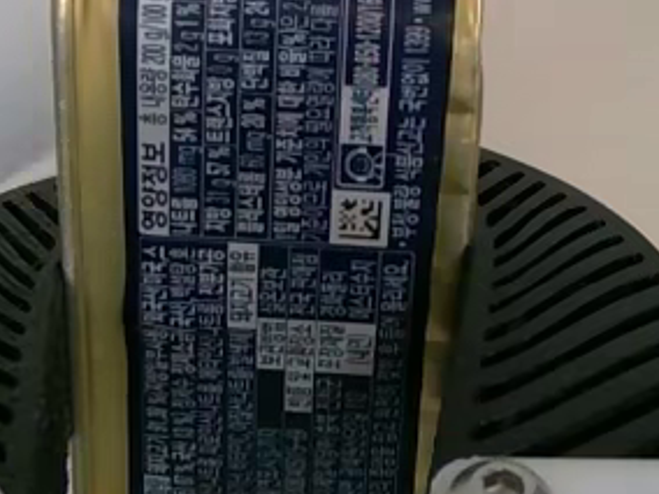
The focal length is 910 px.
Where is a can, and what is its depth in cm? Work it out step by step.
Location: (270, 61)
Endpoints: (61, 219), (472, 219)
Size in pixels = 472 - 61 = 411 px
Actual size ≈ 4.8 cm
Distance from the camera = focal length * actual size / size in pixels = 910 * 4.8 / 411 = 10.6 cm
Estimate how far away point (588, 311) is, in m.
0.097
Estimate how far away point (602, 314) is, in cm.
9.6
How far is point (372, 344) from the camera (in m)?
0.107
